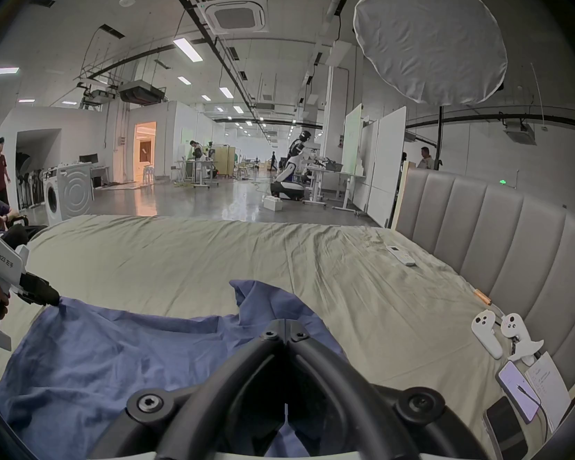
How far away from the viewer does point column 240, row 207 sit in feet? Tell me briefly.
Estimated at 10.8 feet.
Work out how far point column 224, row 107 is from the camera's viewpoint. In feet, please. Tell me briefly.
Maybe 21.6 feet.
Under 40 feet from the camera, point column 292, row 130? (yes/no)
yes
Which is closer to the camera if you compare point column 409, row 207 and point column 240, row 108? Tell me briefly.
Point column 409, row 207.
